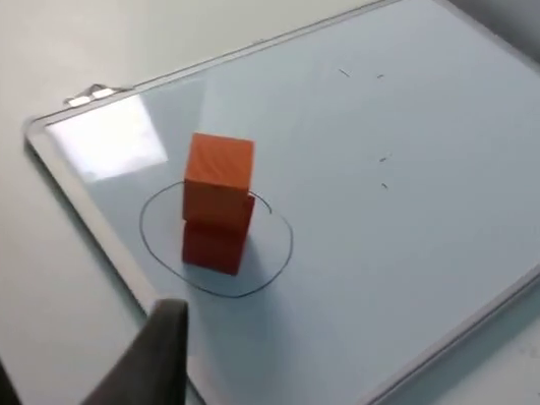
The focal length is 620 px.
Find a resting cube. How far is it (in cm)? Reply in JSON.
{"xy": [220, 161], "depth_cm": 46.5}
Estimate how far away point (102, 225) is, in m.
0.540
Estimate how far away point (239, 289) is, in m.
0.513
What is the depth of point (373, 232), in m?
0.570
